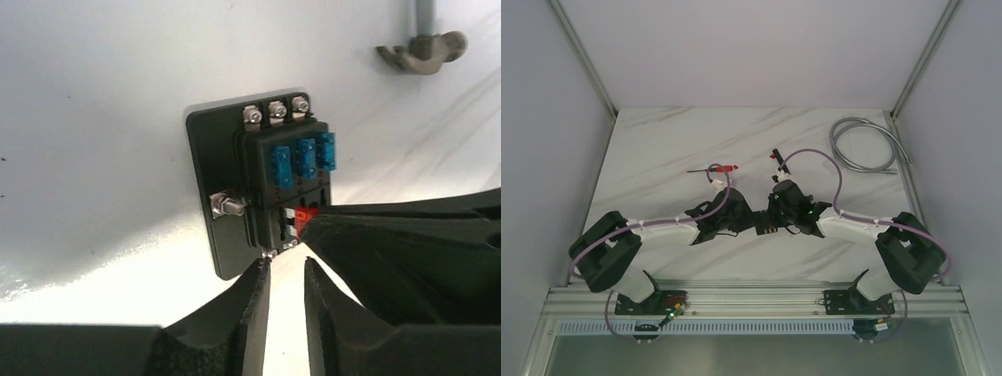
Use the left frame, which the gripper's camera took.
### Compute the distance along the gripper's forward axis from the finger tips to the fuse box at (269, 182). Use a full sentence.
Along where the gripper points, the separation between its tips and the fuse box at (269, 182) is 3.4 cm.

